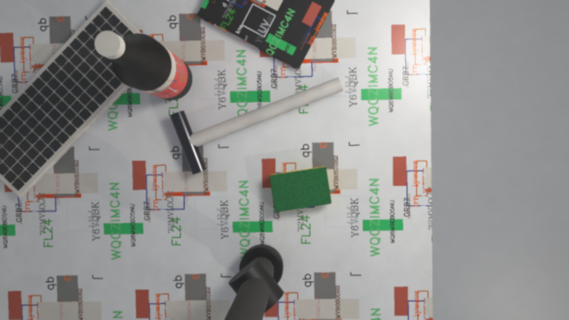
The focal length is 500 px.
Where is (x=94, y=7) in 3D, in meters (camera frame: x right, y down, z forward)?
(-0.334, -0.268, 0.879)

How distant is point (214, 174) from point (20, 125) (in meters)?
0.349

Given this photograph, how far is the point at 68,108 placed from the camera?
871 mm

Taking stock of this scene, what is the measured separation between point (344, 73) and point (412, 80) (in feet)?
0.392

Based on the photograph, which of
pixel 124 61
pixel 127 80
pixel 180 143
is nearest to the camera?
pixel 124 61

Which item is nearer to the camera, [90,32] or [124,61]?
[124,61]

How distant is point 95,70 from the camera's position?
0.868m

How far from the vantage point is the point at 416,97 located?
0.873 m

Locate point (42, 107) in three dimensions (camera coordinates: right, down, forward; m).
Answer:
(-0.421, -0.091, 0.868)

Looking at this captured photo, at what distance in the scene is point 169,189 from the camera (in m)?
0.885

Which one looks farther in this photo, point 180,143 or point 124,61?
point 180,143

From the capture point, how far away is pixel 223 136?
867 mm

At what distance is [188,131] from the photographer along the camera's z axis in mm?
860

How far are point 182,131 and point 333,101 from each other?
26.8cm

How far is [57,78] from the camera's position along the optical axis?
0.867 m

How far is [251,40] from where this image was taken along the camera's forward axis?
2.828ft

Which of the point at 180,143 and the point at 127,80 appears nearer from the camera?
the point at 127,80

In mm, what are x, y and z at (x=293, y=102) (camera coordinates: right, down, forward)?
(16, -98, 852)

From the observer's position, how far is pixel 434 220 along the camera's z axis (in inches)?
66.24

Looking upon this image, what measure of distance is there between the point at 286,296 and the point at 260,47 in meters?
0.441

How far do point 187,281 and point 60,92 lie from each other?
0.398 m

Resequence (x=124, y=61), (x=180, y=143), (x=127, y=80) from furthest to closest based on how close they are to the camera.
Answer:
1. (x=180, y=143)
2. (x=127, y=80)
3. (x=124, y=61)

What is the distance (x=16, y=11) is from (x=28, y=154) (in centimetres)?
25.5
